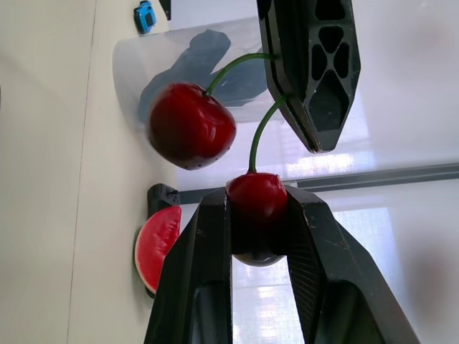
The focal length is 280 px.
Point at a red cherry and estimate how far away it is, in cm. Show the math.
Position in the image: (191, 132)
Edges: (155, 99), (221, 155)
Span in the image = sqrt((221 - 155)**2 + (155 - 99)**2) = 87 px
True span ~ 3.1 cm
Distance from the camera = focal length * true span / span in the image = 280 * 3.1 / 87 = 10.0 cm
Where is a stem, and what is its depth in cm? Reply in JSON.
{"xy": [281, 100], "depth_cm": 9.9}
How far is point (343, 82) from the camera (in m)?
0.090
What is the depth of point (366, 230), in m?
0.737
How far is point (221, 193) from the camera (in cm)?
9.1
